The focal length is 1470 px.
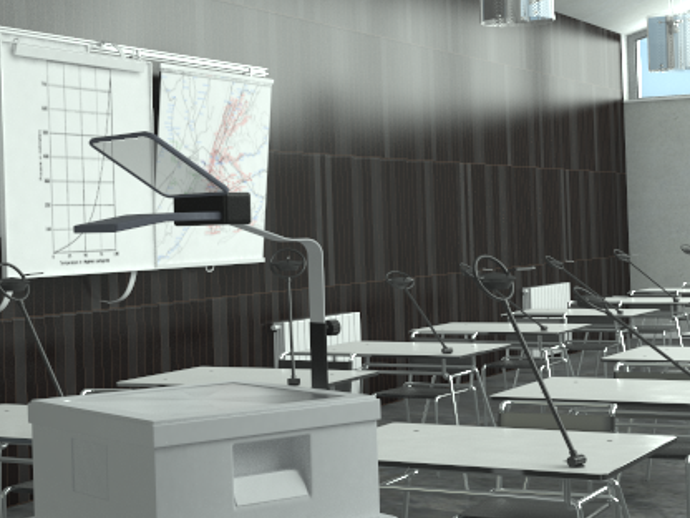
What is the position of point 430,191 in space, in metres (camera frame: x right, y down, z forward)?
(0.65, -0.51, 11.27)

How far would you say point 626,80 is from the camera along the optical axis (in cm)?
1600

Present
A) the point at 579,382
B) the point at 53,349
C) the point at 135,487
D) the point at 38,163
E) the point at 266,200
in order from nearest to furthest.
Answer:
the point at 135,487 → the point at 579,382 → the point at 38,163 → the point at 53,349 → the point at 266,200

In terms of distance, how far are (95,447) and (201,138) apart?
5.31 metres

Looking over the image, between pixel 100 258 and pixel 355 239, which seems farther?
pixel 355 239

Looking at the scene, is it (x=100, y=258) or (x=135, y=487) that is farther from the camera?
(x=100, y=258)

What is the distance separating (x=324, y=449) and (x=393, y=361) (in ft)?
25.0

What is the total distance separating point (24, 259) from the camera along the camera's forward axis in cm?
662

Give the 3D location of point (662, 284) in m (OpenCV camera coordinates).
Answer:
(3.34, 0.26, 15.77)

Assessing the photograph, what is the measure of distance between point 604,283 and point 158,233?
8.14 m

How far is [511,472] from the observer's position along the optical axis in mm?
3807

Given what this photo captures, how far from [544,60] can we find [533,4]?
6.81 metres

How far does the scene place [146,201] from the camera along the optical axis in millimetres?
7496

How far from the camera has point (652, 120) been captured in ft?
51.7

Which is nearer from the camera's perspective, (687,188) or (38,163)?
(38,163)

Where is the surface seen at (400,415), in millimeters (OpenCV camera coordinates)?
(366, 1044, 9907)

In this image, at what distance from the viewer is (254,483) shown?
293 cm

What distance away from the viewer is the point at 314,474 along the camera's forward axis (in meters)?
3.00

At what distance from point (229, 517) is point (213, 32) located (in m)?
5.97

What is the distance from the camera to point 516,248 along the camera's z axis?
508 inches

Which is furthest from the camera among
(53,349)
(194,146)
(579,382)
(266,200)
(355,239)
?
(355,239)

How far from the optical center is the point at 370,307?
10.3 meters

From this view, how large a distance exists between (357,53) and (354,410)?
290 inches
